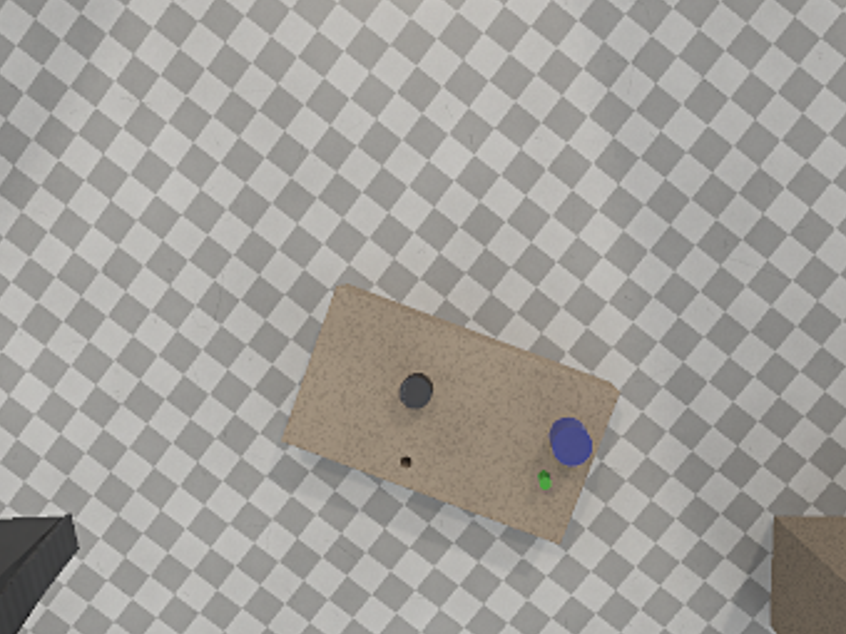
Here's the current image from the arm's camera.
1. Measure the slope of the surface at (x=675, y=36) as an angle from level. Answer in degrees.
0
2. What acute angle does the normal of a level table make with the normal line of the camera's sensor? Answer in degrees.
7
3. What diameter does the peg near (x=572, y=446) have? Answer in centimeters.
1.4
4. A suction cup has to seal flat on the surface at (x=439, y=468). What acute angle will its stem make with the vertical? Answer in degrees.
0
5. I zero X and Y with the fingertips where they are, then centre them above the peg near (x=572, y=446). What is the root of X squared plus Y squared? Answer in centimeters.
4.1
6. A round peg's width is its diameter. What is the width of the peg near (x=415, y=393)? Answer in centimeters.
1.1
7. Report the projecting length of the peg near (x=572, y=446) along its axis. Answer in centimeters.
1.5
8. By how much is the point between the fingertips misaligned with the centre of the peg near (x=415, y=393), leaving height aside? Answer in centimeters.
2.7
